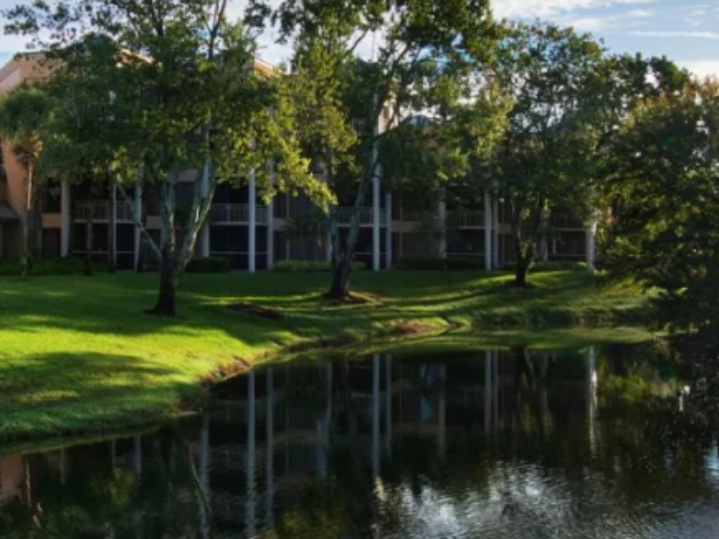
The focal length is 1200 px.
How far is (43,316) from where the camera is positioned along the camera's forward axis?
117ft

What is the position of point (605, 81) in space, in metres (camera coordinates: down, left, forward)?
(-10.23, -13.29, 67.21)

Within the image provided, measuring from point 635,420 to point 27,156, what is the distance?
1452 inches

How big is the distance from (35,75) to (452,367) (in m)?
37.8

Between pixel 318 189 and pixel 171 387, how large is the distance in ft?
47.1

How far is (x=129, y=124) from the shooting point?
121ft

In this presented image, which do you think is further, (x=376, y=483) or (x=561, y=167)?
(x=561, y=167)

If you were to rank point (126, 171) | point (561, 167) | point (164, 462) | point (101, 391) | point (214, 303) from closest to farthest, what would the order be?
point (164, 462), point (101, 391), point (126, 171), point (214, 303), point (561, 167)

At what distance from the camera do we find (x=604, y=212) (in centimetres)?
7411

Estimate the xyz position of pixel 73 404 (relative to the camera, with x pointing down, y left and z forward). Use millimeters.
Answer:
(2919, 6206, 25549)

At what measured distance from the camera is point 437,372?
1413 inches

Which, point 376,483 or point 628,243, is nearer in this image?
point 376,483

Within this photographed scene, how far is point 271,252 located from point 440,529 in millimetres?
55527

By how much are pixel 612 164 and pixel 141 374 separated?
25.3 meters

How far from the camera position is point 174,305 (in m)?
41.8

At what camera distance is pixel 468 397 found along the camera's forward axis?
30.6 meters

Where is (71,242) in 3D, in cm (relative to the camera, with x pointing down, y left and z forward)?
(-156, 1643, 6734)

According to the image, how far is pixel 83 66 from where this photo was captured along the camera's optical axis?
36.8 metres

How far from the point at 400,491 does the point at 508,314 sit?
38402 mm

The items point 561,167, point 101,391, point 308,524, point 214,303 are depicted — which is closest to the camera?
point 308,524

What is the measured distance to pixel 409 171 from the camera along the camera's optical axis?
2241 inches

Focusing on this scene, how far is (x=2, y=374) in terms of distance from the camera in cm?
2604

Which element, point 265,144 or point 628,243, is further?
point 628,243
